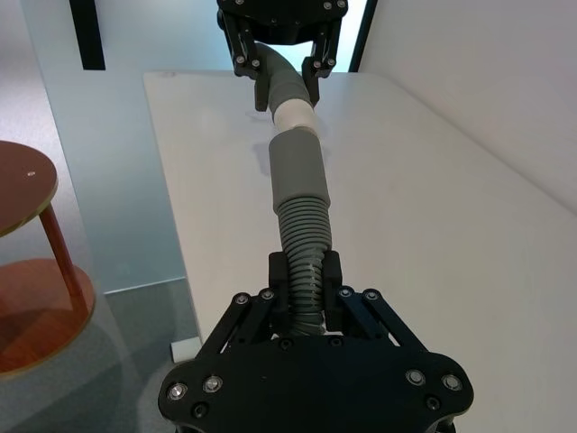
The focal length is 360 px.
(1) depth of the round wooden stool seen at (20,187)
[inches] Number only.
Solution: 33.6
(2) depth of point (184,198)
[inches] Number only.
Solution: 15.2
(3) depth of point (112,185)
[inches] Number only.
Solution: 36.7
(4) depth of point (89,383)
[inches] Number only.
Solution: 40.5
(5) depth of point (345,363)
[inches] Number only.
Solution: 4.6
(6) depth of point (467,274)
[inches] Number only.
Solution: 14.2
